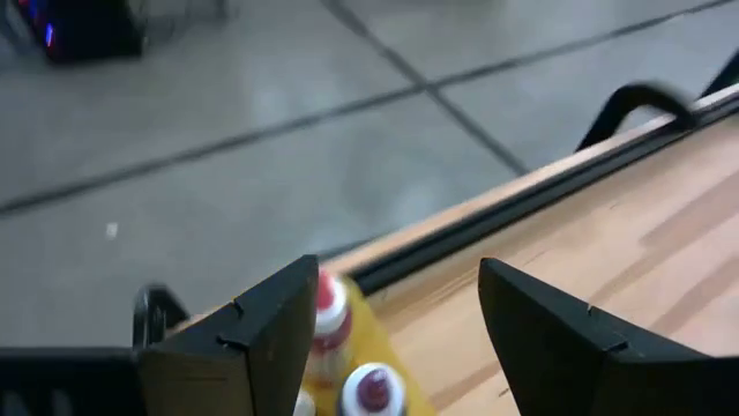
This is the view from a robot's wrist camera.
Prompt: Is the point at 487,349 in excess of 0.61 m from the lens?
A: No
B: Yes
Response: A

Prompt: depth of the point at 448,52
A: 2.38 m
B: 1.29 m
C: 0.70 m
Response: A

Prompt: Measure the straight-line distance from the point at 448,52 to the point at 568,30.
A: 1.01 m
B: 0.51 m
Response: A

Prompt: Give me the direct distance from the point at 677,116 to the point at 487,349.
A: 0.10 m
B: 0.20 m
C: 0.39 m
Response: C

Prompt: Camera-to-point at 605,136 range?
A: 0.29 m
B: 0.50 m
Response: B

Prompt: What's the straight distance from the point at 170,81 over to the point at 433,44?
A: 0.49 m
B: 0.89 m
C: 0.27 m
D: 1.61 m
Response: D

